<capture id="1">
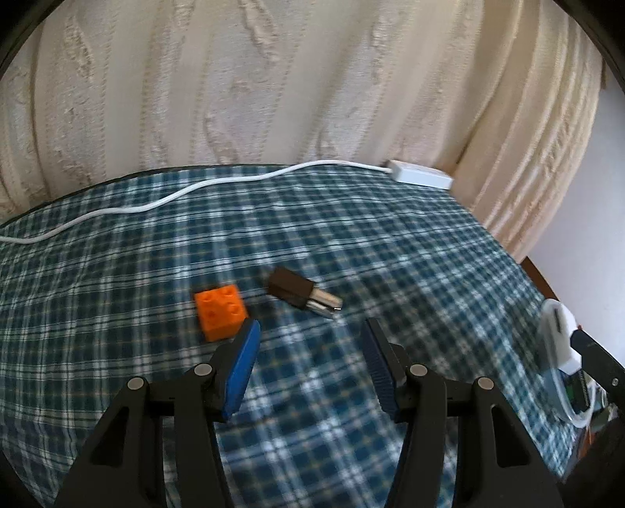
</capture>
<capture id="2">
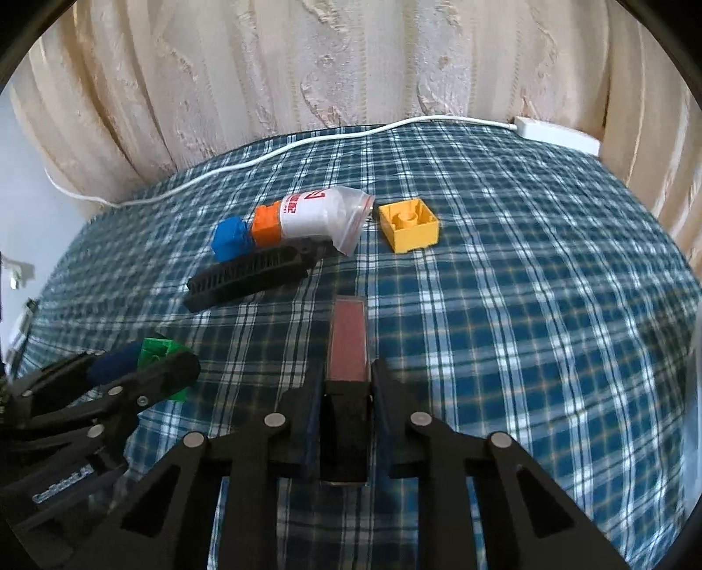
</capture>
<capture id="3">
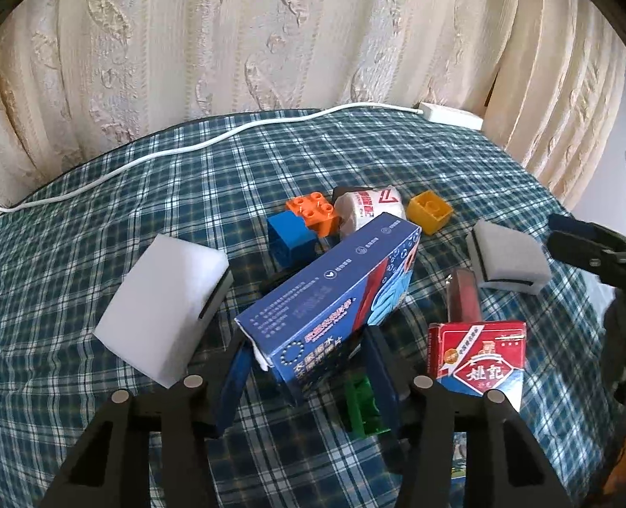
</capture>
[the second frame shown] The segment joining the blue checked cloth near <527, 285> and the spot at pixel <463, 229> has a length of 2.6 in.
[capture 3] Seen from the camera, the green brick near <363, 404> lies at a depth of 4.2 in.
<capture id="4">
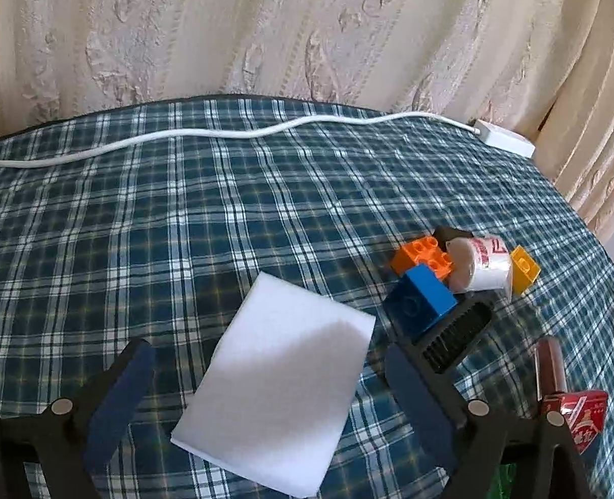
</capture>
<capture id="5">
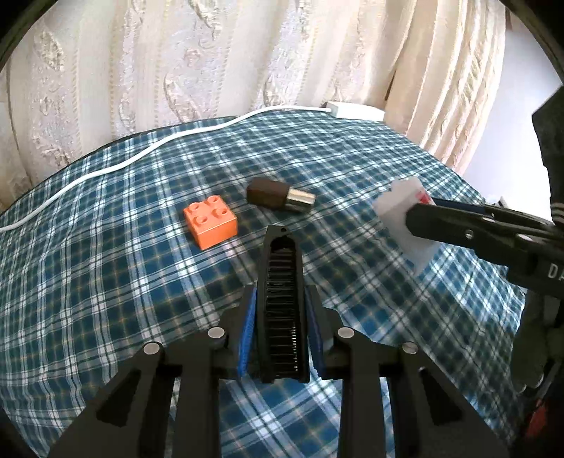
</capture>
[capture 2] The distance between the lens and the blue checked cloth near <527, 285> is 5.6 in.
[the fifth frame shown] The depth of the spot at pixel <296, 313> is 4.2 in.
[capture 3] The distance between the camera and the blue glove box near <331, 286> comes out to 3.9 in.
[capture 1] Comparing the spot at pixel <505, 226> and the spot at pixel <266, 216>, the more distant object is the spot at pixel <505, 226>.
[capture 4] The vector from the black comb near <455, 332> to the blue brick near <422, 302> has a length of 1.3 in.
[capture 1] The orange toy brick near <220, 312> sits 5.9 in from the camera.
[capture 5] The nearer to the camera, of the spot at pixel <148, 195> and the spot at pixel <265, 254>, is the spot at pixel <265, 254>.
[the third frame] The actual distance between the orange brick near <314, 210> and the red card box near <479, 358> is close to 5.9 in.
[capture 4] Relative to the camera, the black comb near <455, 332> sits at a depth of 6.4 in.
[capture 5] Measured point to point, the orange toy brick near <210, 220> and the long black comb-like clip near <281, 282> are 2.7 in apart.
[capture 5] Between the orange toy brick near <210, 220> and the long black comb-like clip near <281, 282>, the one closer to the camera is the long black comb-like clip.
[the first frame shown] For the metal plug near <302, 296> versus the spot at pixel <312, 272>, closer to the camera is the metal plug near <302, 296>.
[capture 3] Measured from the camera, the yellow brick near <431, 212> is 8.1 in away.
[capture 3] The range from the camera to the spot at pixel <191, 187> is 9.1 in.
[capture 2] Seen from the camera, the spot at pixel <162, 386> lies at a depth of 3.8 in.
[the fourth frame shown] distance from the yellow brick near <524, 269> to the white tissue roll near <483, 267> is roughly 3.0 in
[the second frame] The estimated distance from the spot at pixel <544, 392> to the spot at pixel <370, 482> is 3.8 in.
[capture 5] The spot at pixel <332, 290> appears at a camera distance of 5.6 in.
